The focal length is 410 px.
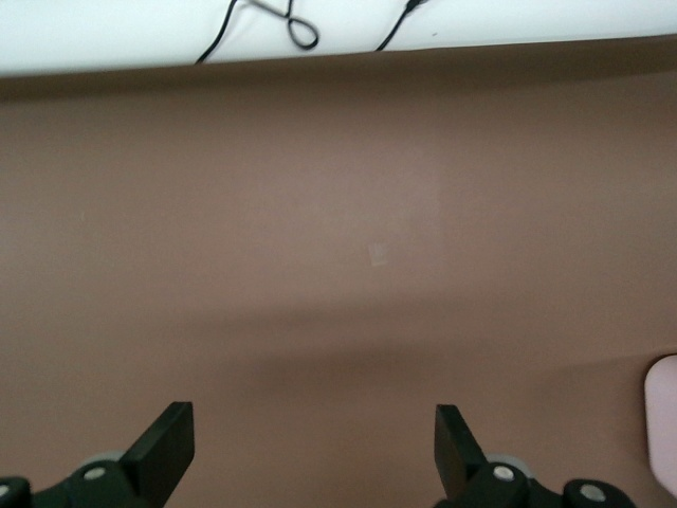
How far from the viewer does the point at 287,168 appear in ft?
1.842

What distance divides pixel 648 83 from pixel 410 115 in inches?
12.86

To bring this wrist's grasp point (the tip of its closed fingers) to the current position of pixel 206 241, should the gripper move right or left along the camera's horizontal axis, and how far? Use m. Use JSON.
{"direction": "left", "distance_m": 0.176}

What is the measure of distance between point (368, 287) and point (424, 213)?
0.127 m

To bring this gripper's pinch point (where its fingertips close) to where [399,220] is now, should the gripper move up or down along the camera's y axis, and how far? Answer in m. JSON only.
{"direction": "up", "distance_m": 0.114}

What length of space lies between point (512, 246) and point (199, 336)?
0.452 metres

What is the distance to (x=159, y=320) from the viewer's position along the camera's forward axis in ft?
1.877

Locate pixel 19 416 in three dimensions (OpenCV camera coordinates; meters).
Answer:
(-0.460, 0.225, 0.582)

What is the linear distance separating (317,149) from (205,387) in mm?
367

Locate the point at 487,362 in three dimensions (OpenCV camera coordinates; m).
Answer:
(0.203, 0.145, 0.570)

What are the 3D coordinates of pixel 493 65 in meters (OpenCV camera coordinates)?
(0.206, -0.263, 0.554)

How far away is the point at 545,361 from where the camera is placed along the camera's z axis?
22.43 inches

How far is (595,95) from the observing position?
55.4 centimetres

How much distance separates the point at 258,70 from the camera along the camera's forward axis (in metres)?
0.556

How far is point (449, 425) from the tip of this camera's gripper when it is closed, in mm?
56

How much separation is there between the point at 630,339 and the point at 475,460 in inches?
23.08

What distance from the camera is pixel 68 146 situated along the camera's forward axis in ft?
1.848

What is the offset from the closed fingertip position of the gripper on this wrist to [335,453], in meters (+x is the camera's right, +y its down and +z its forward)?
(0.002, 0.213, 0.413)

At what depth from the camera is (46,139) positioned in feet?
1.848

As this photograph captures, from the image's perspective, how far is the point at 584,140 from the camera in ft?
1.826

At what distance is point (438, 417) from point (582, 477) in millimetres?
590

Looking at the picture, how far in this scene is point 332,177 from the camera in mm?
561
